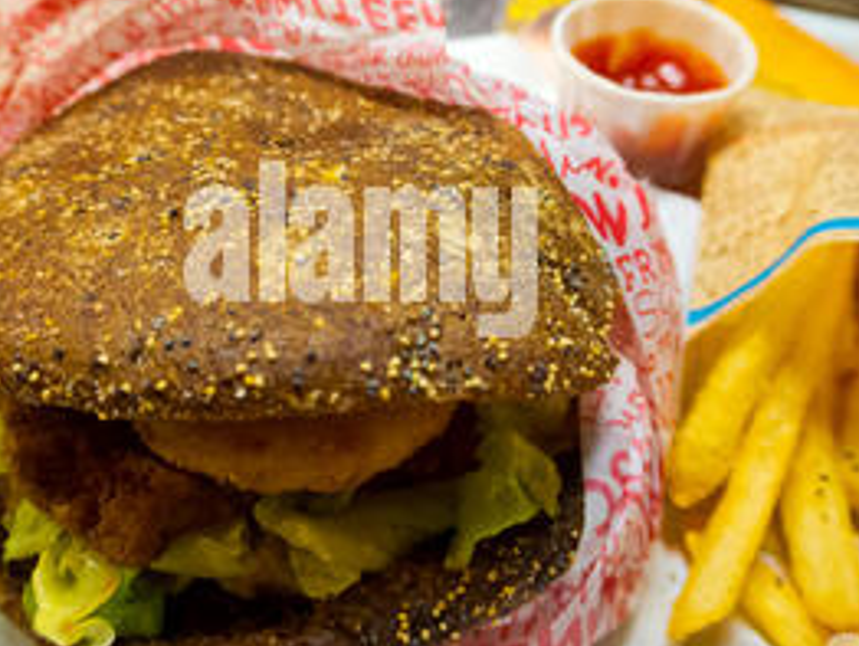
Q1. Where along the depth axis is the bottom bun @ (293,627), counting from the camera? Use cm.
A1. 18.7 cm

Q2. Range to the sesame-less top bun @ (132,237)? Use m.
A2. 0.175 m

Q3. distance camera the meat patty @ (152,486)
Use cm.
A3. 18.5 cm

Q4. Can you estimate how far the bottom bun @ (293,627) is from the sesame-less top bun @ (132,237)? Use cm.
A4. 6.8 cm

